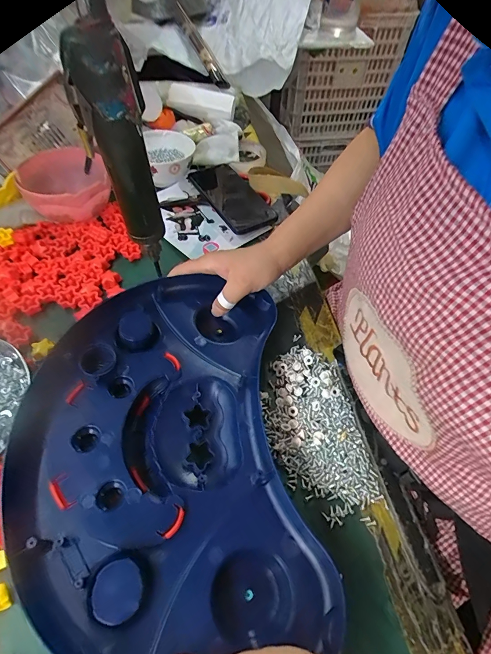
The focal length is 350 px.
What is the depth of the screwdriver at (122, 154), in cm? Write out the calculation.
Opposite edges: (81, 21), (160, 277)
Physical size across the view: about 25.3 cm
Size in pixels = sqrt((160 - 81)^2 + (277 - 21)^2) = 268 px
Depth = focal length * physical size / size in pixels = 350 * 25.3 / 268 = 33.0 cm
